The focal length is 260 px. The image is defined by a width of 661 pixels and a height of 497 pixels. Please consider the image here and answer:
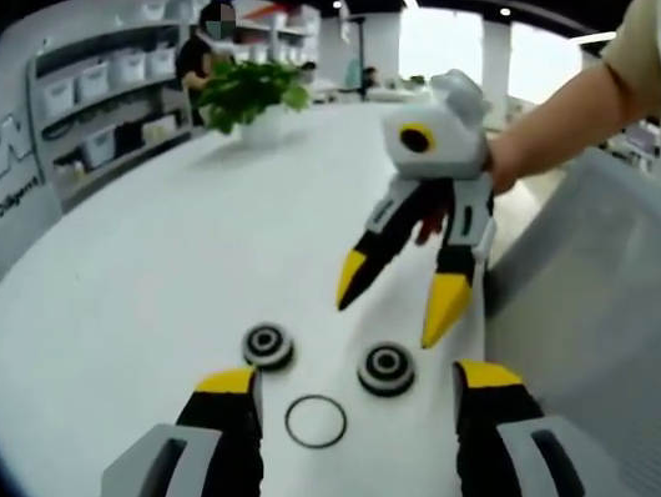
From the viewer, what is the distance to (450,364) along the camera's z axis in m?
0.188

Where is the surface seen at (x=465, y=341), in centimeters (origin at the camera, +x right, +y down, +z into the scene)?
(11.8, 8.3, 20.2)

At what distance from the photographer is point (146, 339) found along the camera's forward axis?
22.2cm

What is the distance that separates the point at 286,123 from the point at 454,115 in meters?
1.099

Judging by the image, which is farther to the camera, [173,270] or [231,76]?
[231,76]

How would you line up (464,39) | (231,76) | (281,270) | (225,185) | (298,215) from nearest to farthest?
(281,270), (298,215), (225,185), (231,76), (464,39)

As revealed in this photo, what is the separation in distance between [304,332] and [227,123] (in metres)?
0.705

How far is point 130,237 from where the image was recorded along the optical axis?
1.295ft

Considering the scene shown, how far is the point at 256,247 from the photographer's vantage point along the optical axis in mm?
339

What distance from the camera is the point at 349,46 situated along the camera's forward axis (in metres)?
3.967

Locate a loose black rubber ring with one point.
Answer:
[316, 421]

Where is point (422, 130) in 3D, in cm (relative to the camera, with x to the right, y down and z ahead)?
(6.3, -8.3, 16.4)

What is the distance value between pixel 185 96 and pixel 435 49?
170.51 inches

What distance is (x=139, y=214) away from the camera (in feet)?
1.548

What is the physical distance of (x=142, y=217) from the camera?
0.453 metres

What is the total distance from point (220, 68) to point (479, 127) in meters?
0.795

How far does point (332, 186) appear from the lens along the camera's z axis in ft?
1.554

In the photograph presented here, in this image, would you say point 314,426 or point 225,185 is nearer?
point 314,426
